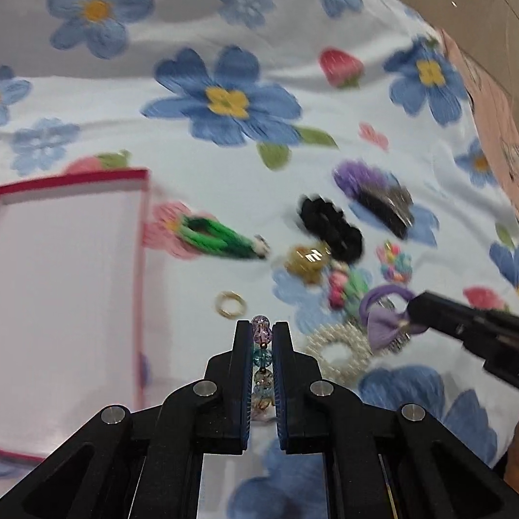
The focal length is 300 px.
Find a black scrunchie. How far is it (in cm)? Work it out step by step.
Pixel: (324, 221)
Endpoints: (304, 198), (359, 258)
Size in pixels = √((359 - 304)² + (258 - 198)²) = 81 px
Real size ≈ 9.0 cm
Depth = focal length × real size / size in pixels = 300 × 9.0 / 81 = 33.3 cm
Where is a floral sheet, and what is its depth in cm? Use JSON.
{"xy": [259, 85], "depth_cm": 51.8}
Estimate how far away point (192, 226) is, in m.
0.29
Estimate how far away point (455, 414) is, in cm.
20.3
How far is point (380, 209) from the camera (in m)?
0.38
